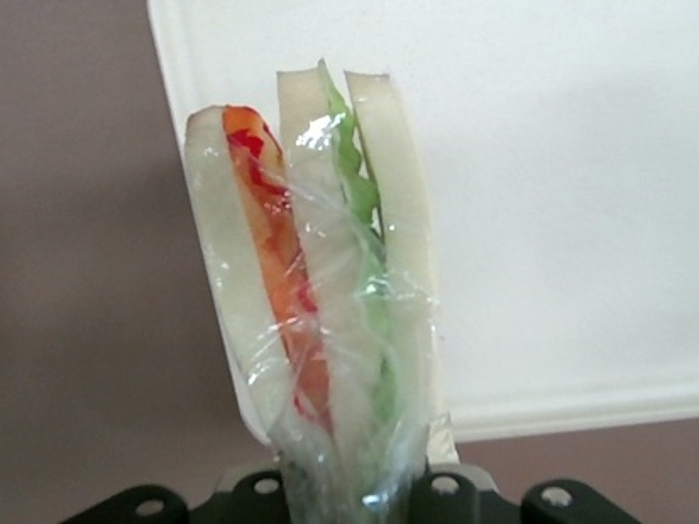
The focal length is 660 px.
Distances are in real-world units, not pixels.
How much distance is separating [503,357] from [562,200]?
8.8 cm

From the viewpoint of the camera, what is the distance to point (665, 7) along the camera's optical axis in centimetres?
27.3

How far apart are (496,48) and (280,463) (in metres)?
0.22

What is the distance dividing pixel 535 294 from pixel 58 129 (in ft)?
0.80

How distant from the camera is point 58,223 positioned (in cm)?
33.9

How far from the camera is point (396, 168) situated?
0.16 meters

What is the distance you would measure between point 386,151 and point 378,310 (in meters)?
0.04

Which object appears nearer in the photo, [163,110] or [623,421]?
[163,110]

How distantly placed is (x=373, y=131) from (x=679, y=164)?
19.7cm

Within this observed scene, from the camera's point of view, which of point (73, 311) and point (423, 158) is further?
point (73, 311)

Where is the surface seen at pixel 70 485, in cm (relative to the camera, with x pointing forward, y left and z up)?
(39.4, 15.6, -12.6)

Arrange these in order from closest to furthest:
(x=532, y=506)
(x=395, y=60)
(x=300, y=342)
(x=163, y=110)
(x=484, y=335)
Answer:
(x=532, y=506), (x=300, y=342), (x=395, y=60), (x=163, y=110), (x=484, y=335)

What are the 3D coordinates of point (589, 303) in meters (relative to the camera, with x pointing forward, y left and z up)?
(0.324, -0.122, -0.021)

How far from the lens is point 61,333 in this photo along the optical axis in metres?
0.36

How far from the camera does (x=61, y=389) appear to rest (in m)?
0.37

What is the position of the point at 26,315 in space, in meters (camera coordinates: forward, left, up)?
(0.359, 0.166, -0.027)

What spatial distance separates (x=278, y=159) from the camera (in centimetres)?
16.3

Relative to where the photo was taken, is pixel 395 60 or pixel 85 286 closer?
pixel 395 60

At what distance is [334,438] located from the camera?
131 millimetres

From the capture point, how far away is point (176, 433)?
376mm

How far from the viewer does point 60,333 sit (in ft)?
1.18

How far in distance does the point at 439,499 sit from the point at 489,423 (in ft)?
0.82

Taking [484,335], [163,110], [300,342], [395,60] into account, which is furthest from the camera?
[484,335]
